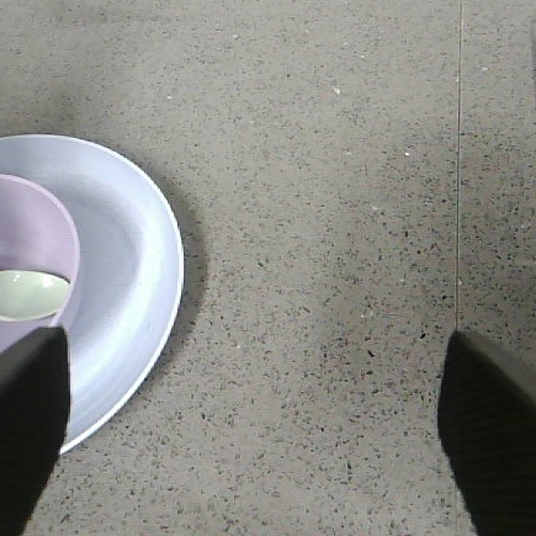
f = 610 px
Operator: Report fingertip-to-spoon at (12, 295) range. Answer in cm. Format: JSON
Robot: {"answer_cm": 28.7}
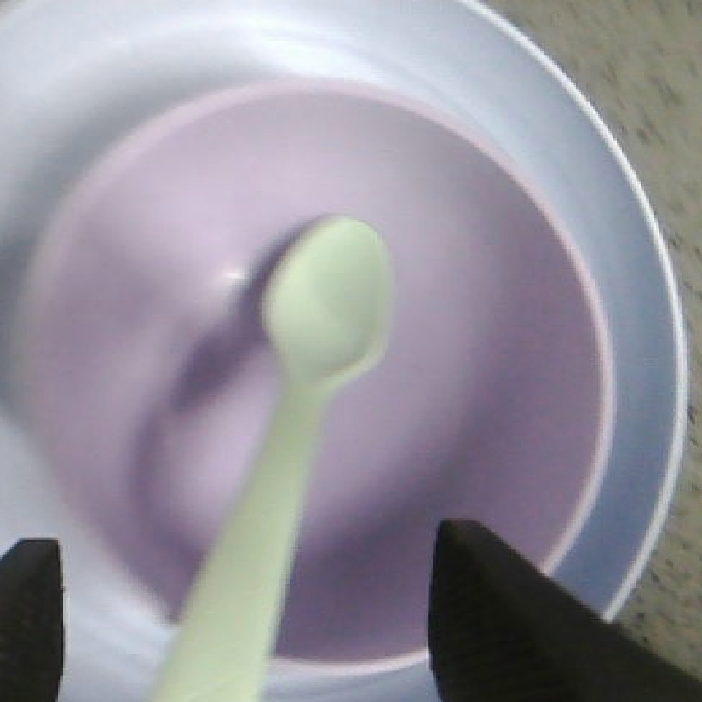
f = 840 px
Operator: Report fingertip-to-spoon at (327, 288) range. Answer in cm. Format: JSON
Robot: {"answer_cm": 12.2}
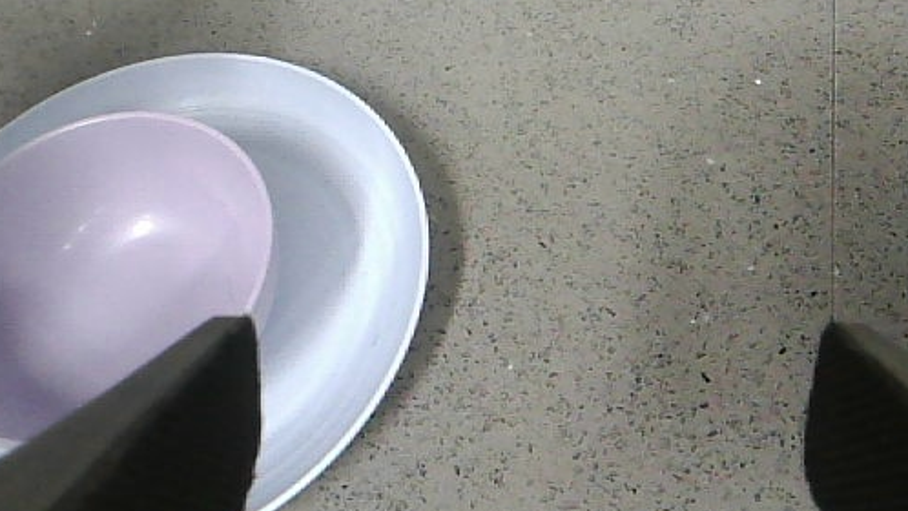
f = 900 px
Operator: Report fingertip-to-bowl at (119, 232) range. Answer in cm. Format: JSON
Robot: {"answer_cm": 33.8}
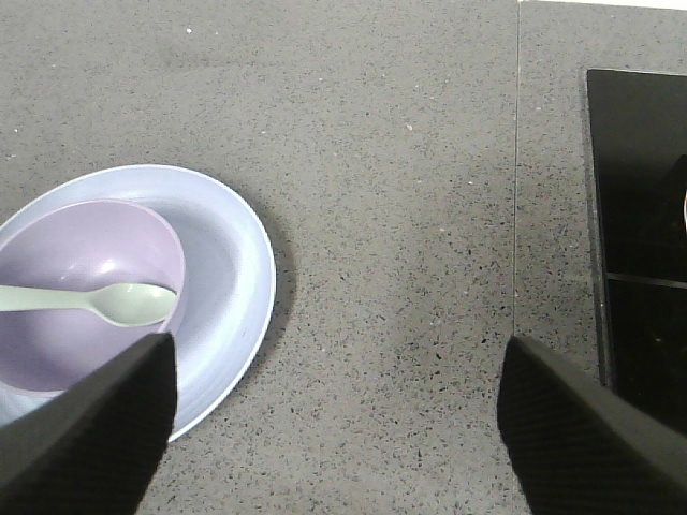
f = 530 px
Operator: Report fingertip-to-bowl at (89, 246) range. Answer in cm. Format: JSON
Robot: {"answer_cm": 33.7}
